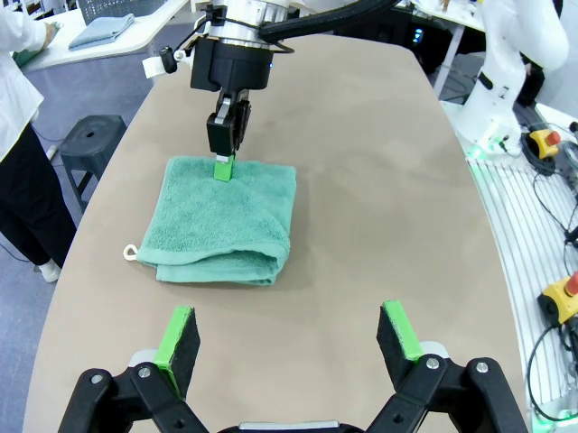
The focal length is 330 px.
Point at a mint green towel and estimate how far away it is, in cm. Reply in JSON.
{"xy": [227, 221], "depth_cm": 39.8}
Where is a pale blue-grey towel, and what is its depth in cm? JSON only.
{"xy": [102, 31], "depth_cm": 75.7}
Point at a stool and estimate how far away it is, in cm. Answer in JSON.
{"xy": [91, 139], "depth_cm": 117.0}
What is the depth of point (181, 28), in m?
2.767
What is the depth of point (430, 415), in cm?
28.4
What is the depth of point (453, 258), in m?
0.400
